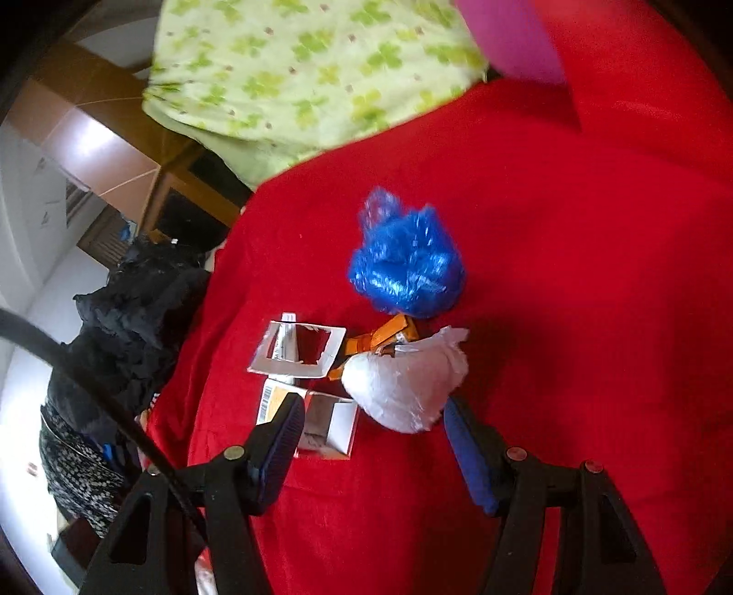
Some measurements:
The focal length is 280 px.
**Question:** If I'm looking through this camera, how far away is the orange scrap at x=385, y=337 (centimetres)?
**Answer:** 19.6 centimetres

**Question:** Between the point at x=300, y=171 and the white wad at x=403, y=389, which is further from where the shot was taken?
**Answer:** the point at x=300, y=171

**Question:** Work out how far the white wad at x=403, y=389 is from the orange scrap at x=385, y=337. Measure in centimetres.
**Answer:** 6.3 centimetres

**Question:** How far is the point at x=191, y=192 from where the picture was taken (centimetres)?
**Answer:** 74.5 centimetres

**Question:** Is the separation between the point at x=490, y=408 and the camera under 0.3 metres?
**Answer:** yes

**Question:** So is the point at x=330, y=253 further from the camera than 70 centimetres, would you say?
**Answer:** no

